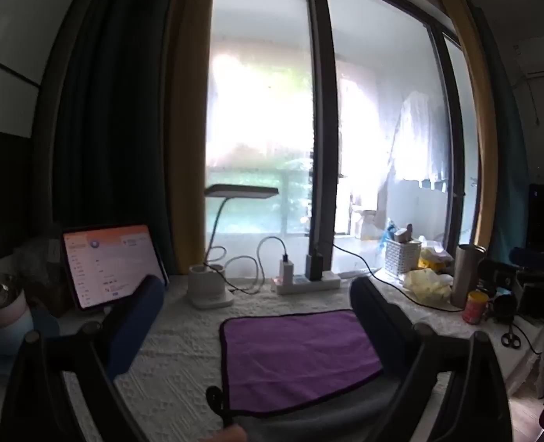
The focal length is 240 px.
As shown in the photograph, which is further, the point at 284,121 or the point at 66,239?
the point at 284,121

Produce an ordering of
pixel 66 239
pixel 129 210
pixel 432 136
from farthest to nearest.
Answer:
pixel 432 136 > pixel 129 210 > pixel 66 239

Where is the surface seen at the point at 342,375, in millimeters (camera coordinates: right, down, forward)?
(112, 237, 302)

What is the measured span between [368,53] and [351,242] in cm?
80.8

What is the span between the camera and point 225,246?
78.1 centimetres

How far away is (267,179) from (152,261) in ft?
1.469

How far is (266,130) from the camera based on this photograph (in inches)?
29.90

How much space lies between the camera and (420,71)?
2.888ft

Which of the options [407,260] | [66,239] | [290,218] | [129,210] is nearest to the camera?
[66,239]

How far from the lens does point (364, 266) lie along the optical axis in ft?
3.070

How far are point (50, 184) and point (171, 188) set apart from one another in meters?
0.338

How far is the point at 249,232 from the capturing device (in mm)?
800

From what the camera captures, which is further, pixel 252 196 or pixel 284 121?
pixel 284 121

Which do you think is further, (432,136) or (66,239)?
(432,136)

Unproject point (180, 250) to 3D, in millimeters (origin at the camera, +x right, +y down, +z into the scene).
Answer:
(-248, 82, 614)

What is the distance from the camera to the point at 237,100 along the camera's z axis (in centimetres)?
71.6

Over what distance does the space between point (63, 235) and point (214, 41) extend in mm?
765

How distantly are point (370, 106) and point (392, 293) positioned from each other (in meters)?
0.691

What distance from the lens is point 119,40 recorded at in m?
0.406

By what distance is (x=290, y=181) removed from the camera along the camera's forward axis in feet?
2.665

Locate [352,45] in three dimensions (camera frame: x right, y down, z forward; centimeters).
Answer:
(35.2, -72.3, 75.7)

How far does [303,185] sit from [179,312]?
1.896 feet

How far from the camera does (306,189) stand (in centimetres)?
83.3
